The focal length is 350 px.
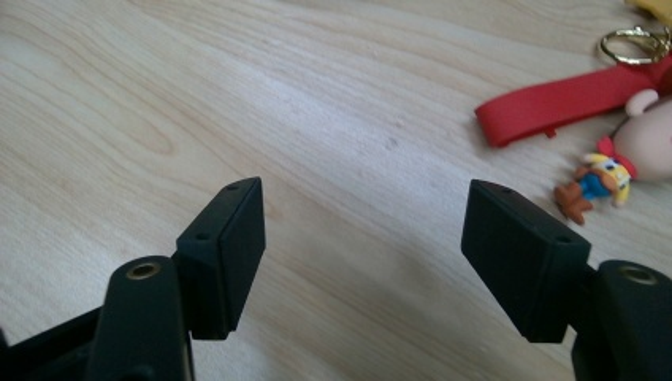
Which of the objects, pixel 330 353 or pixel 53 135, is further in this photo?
pixel 53 135

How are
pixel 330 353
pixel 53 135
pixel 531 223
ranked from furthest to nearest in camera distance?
pixel 53 135
pixel 330 353
pixel 531 223

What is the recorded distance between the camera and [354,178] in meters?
0.132

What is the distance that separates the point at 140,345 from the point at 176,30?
143 mm

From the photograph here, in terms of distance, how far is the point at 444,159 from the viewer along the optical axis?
13.4 cm

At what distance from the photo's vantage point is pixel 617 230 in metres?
0.127

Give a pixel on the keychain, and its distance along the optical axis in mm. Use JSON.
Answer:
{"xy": [572, 99], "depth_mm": 131}

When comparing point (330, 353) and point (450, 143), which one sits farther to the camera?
point (450, 143)

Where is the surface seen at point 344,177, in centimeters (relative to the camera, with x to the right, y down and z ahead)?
(0.4, -0.5, 13.2)

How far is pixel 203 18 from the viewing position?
152mm

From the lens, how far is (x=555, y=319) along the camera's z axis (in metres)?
0.071

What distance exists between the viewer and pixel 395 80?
144mm

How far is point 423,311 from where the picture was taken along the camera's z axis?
11.8 cm

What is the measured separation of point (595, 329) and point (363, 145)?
92mm

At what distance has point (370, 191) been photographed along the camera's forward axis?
0.130m

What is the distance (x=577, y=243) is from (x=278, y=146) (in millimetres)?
101

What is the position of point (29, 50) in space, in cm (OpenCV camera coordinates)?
(-13.1, -6.0, 14.7)

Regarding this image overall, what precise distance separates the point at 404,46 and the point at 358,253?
91mm
